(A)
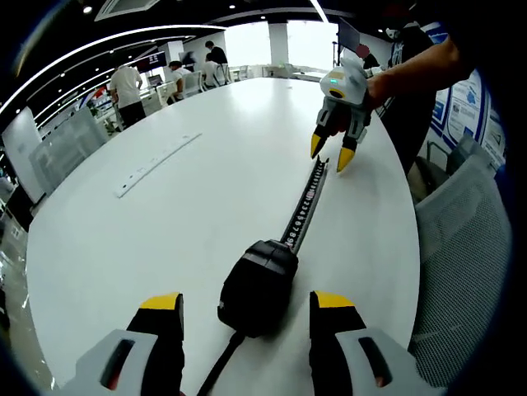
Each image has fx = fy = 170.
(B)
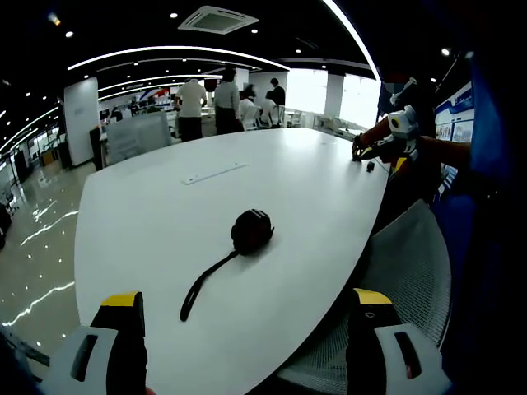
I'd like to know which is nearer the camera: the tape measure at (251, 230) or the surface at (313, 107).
tape measure at (251, 230)
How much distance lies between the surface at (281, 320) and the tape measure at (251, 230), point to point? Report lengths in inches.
7.0
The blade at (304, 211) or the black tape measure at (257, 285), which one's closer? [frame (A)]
black tape measure
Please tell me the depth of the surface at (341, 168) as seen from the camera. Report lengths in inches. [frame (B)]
33.4
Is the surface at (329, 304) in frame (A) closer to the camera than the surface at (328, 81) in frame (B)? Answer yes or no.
yes
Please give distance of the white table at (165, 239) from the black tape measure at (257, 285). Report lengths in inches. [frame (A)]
6.9
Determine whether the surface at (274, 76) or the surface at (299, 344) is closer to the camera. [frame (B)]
surface at (299, 344)
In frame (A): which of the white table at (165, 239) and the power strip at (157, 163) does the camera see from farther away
power strip
